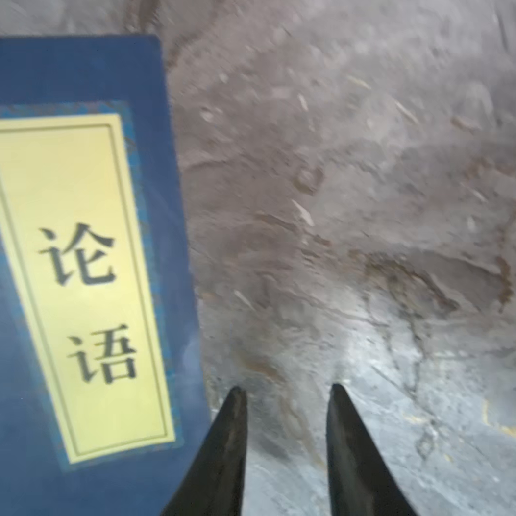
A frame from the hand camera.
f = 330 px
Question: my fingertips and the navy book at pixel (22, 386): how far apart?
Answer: ~75 mm

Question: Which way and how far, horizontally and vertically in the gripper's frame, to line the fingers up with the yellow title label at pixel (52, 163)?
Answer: 58 mm left, 63 mm up

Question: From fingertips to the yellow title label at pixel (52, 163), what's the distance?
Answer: ~87 mm

